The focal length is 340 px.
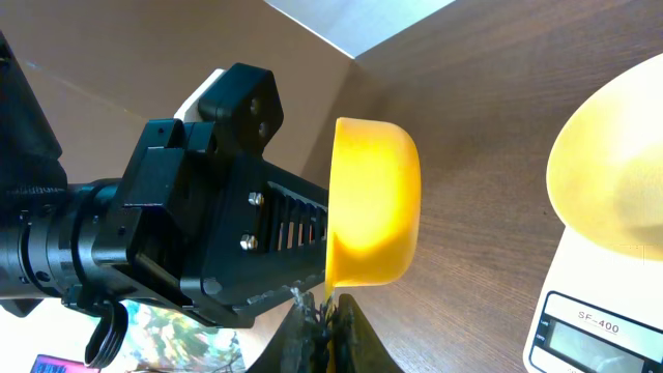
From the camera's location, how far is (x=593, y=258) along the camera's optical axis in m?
0.225

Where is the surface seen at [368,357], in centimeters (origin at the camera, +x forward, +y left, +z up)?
(6.0, -0.7, -3.1)

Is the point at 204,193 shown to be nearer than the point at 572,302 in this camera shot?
Yes

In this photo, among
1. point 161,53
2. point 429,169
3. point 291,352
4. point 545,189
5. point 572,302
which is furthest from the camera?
point 161,53

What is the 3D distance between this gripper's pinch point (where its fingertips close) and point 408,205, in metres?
0.038

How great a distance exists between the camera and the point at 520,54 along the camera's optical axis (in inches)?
15.84

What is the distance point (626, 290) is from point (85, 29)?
0.971 meters

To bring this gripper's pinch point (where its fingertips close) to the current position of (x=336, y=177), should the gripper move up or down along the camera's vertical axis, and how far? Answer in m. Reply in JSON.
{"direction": "up", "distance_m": 0.037}

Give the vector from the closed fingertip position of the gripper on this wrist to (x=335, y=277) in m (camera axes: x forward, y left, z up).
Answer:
(0.001, -0.002, 0.009)

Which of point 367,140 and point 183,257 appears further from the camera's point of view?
point 183,257

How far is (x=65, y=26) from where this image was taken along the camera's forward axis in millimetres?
713

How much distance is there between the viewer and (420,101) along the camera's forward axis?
1.816 ft

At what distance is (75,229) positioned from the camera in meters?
0.139

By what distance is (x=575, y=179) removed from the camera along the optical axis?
21.4 cm

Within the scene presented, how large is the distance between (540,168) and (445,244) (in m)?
0.123

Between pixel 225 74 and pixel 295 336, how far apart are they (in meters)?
0.165

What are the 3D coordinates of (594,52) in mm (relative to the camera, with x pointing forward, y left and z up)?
(319, -255, 128)

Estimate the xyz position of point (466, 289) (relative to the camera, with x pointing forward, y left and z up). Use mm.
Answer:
(328, -135, -102)

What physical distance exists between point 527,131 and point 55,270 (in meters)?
0.392

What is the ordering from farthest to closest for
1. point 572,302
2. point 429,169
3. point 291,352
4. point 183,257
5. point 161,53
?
point 161,53 → point 429,169 → point 572,302 → point 183,257 → point 291,352

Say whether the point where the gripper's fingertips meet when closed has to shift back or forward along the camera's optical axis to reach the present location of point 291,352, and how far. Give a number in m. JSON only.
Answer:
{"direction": "back", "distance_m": 0.033}

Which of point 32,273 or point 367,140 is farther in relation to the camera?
point 32,273

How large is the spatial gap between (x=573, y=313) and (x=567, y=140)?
11.6 cm

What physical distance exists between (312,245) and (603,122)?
0.675ft

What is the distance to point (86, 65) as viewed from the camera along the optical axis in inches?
28.76

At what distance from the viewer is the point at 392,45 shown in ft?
2.509

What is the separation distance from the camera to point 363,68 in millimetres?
863
